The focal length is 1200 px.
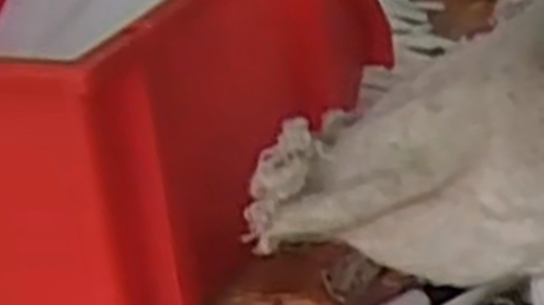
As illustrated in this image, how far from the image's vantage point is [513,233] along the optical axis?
0.321m

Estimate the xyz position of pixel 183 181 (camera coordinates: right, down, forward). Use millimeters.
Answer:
(-29, 10, 395)

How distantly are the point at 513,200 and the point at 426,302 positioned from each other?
3.34 inches

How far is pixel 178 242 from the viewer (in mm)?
390

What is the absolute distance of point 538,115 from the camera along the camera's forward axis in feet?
1.005

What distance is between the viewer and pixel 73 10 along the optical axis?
22.95 inches

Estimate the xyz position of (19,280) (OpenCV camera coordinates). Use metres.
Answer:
(-0.078, 0.039, 0.367)

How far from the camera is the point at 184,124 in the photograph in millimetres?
392

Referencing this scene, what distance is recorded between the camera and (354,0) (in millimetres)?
522

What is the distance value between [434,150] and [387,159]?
14 millimetres

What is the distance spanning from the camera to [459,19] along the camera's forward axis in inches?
28.16

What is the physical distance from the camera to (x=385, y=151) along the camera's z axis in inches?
12.93

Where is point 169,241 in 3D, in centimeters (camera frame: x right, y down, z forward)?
(-3.3, 2.8, 38.4)

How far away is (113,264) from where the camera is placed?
14.15 inches

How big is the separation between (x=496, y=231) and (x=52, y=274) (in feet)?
0.434
